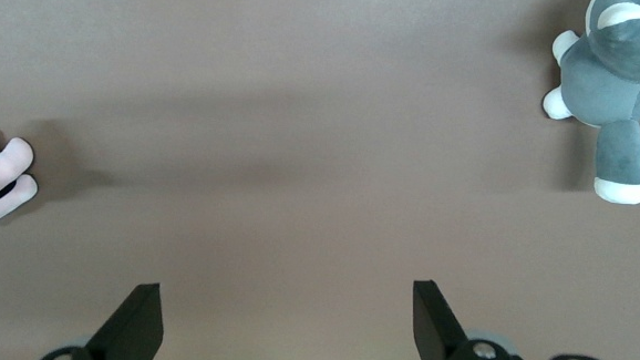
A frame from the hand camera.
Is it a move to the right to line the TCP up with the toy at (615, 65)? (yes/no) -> Yes
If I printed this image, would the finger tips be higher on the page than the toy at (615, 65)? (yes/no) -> No
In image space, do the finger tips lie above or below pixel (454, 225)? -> Below
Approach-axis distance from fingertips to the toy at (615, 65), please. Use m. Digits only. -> 0.283
